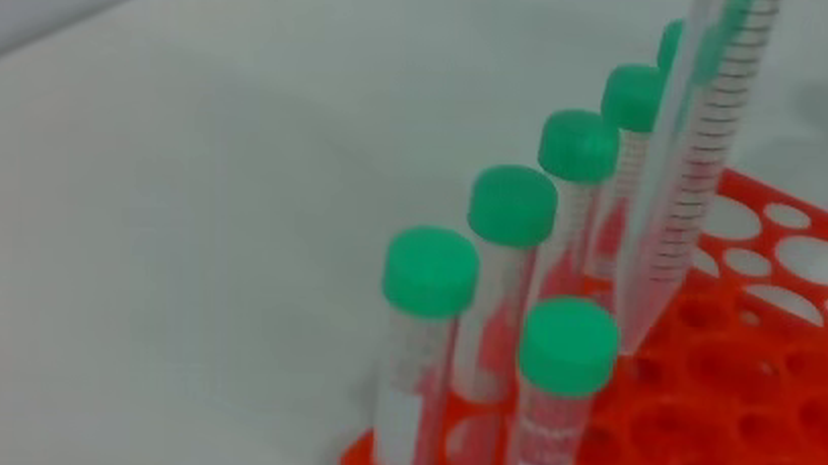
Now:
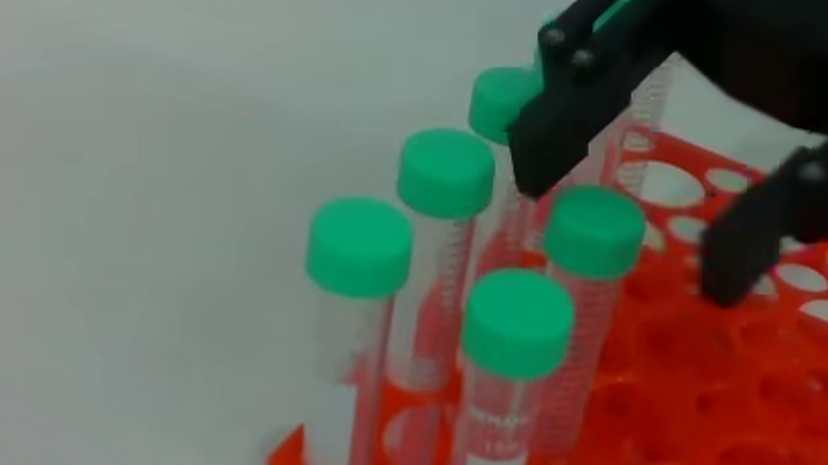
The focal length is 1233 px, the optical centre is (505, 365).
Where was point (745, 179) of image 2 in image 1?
[804, 216]
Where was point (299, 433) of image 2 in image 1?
[369, 436]
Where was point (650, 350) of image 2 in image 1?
[698, 373]
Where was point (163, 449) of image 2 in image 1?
[245, 444]
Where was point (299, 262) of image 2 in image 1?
[376, 276]
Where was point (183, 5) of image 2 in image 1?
[279, 27]
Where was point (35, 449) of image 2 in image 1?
[131, 438]
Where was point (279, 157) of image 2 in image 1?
[361, 175]
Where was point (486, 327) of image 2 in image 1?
[540, 349]
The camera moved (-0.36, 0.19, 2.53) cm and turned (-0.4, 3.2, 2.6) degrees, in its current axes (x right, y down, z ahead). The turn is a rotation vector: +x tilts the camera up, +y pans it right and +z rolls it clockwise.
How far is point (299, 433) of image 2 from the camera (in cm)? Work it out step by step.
Same point in image 1: (369, 436)
Lens distortion: small
Without the rotation = (369, 436) rotated by (0.4, -3.2, -2.6) degrees = (302, 436)
Disparity in x = 302 - 299 = 3 px, too small to triangulate
Depth ≈ 27.9 cm
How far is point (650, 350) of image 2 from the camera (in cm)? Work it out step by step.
Same point in image 1: (698, 373)
Lens distortion: small
Without the rotation = (698, 373) rotated by (0.4, -3.2, -2.6) degrees = (628, 357)
Disparity in x = 628 - 650 = -22 px
Pixels from centre = 628 - 505 = 123 px
Depth = (focal length * move right - pixels from centre * move ahead) / disparity = (1233 * (-0.36) - 123 * 2.53) / (-22) = (-443.88 - 311.19) / (-22) = -755.07 / (-22) = 34.3 cm
